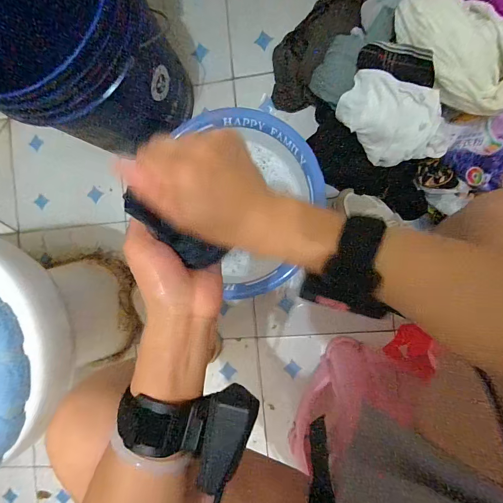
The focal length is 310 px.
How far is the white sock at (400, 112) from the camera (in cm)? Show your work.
Opposite edges: (337, 118), (443, 118)
True size ≈ 17.4 cm
Size in pixels = 443 - 337 = 106 px
Distance from the camera = focal length · true size / size in pixels = 310 · 17.4 / 106 = 50.9 cm
